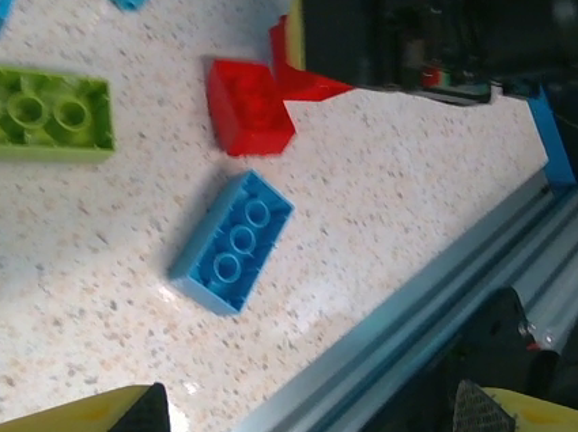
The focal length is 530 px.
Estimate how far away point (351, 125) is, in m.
0.342
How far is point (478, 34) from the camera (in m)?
0.195
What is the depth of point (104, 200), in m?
0.232
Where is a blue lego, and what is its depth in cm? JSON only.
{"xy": [216, 269], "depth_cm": 23.7}
